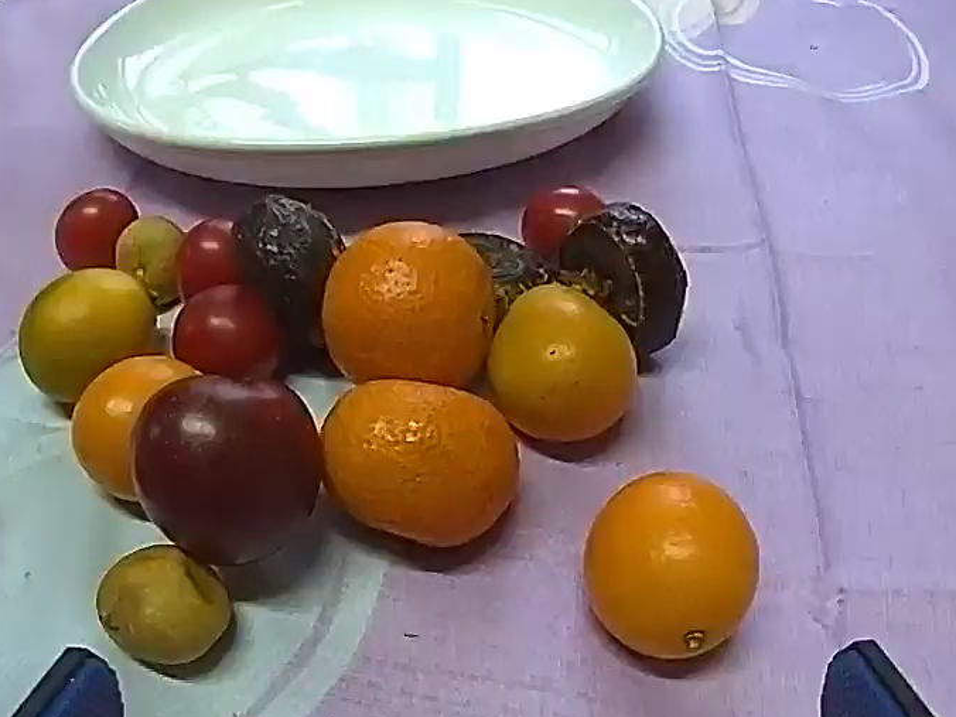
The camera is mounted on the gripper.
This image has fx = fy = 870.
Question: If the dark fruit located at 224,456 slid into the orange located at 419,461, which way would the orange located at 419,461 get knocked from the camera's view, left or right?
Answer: right

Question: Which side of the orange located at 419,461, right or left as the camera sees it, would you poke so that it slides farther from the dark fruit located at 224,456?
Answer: left

